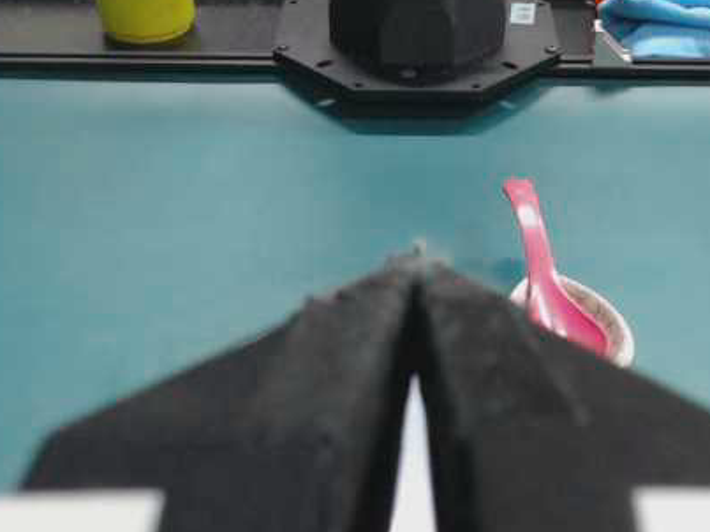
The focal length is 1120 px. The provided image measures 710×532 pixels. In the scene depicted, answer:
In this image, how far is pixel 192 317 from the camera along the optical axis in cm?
32.5

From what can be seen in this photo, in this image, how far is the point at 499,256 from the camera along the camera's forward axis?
0.35 meters

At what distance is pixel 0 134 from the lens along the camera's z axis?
41.3 cm

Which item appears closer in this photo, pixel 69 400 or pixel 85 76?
pixel 69 400

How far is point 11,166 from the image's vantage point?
395mm

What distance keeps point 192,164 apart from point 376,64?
0.08m

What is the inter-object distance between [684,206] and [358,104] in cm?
12.9

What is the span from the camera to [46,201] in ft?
1.24

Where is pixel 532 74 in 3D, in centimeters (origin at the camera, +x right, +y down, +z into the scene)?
(6.9, -7.4, 42.8)

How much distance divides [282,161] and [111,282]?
85 mm

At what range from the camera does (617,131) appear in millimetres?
410

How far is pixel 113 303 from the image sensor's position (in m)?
0.33

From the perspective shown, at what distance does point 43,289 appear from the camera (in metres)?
0.34

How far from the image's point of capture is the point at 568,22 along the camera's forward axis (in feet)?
1.56

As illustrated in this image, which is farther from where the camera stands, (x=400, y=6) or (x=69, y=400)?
(x=400, y=6)

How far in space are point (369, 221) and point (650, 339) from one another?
0.327 ft

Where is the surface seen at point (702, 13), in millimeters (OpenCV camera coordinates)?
(132, -96, 419)

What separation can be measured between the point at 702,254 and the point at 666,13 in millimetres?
115

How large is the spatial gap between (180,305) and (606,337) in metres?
0.12

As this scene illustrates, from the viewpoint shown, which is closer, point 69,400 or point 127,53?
point 69,400

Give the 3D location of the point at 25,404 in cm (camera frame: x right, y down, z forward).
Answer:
(-8.6, 3.6, 29.6)
